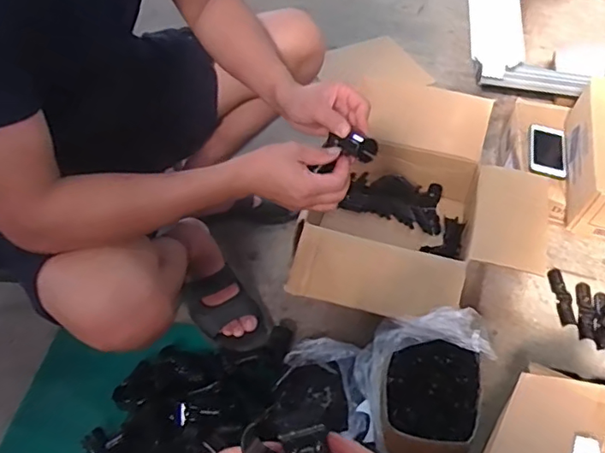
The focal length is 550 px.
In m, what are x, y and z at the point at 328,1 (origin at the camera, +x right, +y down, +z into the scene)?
(0.086, -0.744, 1.816)

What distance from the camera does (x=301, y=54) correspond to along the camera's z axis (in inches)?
37.40

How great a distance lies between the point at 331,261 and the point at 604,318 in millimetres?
551

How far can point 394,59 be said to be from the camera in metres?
1.597

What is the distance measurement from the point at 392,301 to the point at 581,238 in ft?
1.737

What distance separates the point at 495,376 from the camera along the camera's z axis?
972mm

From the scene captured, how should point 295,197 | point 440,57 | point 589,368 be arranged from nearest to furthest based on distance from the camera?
point 295,197, point 589,368, point 440,57

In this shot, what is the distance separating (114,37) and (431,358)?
0.750m

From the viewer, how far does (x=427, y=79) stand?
61.39 inches

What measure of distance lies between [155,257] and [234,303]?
0.310m

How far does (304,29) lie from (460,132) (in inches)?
16.81

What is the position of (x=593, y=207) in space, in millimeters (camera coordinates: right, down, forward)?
(547, -36, 1003)

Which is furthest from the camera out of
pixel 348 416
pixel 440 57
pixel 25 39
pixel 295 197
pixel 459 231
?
pixel 440 57

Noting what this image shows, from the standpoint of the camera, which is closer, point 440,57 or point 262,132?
point 262,132

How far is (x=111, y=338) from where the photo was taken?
64.2 centimetres

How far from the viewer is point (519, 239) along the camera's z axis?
0.990 metres

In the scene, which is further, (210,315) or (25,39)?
(210,315)

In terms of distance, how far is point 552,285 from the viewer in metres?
1.096

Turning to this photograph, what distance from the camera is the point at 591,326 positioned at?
1.034m

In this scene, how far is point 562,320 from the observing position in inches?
41.29

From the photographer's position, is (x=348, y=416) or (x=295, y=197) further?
(x=348, y=416)

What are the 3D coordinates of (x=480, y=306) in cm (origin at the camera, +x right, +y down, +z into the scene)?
(35.1, 15.8, 106.7)

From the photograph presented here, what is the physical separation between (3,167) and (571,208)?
3.244 feet
